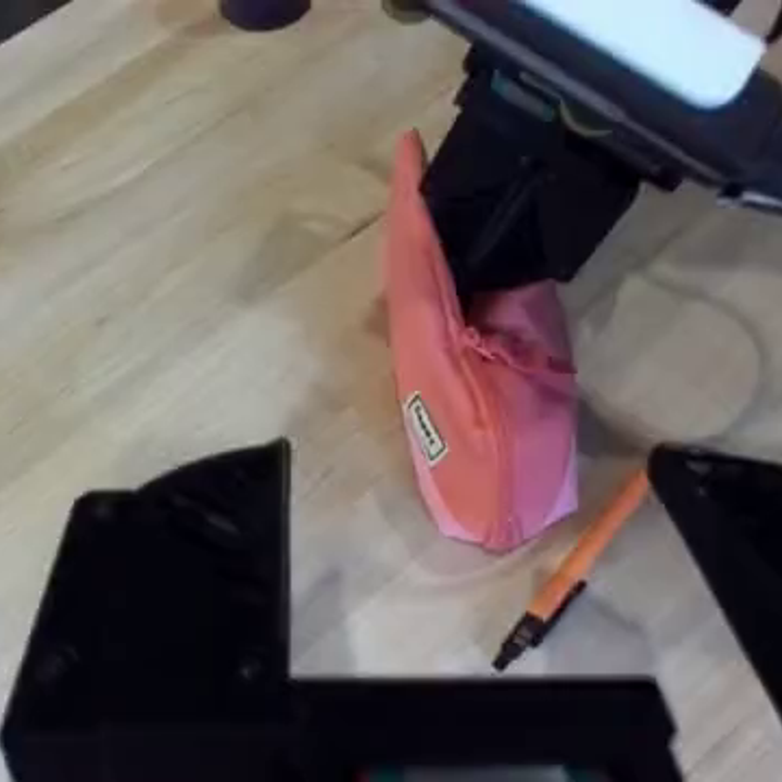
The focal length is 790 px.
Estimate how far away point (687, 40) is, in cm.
20.1
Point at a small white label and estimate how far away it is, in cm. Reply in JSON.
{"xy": [418, 413], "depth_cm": 40.8}
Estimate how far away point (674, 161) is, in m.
0.215
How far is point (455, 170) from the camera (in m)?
0.369
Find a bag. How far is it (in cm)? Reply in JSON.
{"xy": [485, 370], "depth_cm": 36.8}
